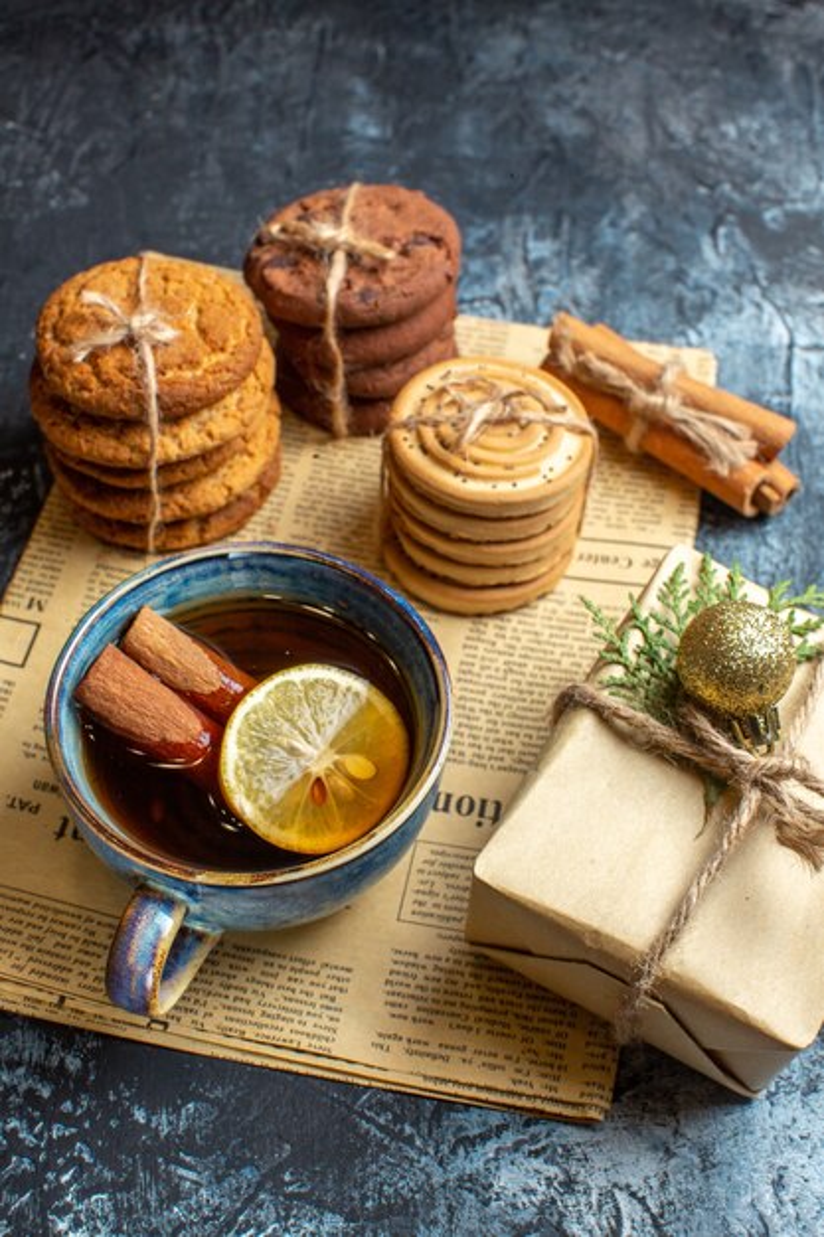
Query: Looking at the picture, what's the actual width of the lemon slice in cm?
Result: 4.6 cm
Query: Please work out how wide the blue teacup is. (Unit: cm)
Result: 9.2 cm
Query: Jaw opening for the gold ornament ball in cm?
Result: 2.7 cm
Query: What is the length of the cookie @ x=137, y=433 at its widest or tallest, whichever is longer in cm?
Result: 6.0 cm
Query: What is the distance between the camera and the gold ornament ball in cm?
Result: 45.5 cm
